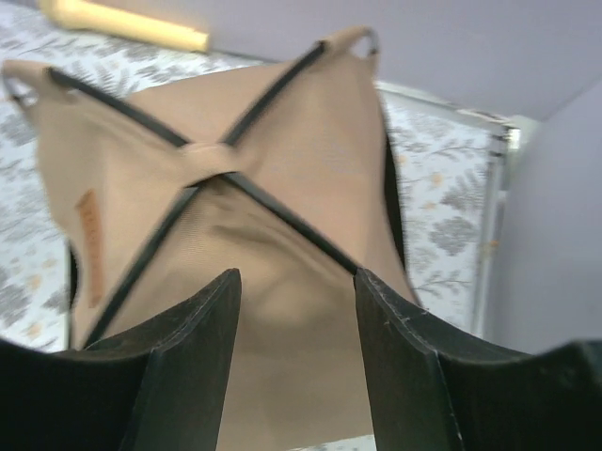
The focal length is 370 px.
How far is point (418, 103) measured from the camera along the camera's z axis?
22.08 inches

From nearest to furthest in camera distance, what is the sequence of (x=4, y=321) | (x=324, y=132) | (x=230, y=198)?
(x=230, y=198), (x=324, y=132), (x=4, y=321)

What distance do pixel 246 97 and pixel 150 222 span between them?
2.97 inches

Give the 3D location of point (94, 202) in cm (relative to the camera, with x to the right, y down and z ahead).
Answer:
(-11.0, -1.4, 19.5)

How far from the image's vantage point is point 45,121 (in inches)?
8.04

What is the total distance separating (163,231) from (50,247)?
41.1 centimetres

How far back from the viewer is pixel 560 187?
473 millimetres

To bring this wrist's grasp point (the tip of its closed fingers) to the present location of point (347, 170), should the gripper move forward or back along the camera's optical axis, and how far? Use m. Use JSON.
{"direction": "forward", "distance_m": 0.038}

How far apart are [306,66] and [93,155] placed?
0.389 ft

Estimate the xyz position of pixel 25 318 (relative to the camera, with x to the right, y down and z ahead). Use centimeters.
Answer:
(-33.5, 10.9, 44.5)

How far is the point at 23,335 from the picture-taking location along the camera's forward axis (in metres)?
0.440

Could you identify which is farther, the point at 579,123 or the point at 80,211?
the point at 579,123

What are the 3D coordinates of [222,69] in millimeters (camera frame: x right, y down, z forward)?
(-118, -241, 552)

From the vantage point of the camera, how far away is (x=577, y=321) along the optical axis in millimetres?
394

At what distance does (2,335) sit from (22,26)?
446 millimetres

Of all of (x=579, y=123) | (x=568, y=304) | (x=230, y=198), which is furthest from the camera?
(x=579, y=123)

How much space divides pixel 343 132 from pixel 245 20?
0.404m

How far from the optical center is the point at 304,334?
18.7cm

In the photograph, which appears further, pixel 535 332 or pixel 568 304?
pixel 535 332

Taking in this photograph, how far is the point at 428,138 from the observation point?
54.7cm

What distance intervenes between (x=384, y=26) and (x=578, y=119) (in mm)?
282

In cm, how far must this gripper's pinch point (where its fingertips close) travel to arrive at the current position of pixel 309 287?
2.5

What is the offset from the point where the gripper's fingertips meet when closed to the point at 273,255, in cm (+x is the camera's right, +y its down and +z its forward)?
(-1.1, -0.8, 1.7)

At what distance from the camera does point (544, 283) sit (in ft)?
1.486

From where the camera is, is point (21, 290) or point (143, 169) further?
point (21, 290)

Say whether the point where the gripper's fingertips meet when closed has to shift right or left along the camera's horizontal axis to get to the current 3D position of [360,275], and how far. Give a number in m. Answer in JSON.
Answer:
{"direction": "right", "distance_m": 0.024}

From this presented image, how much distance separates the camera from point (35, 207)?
47.9 cm
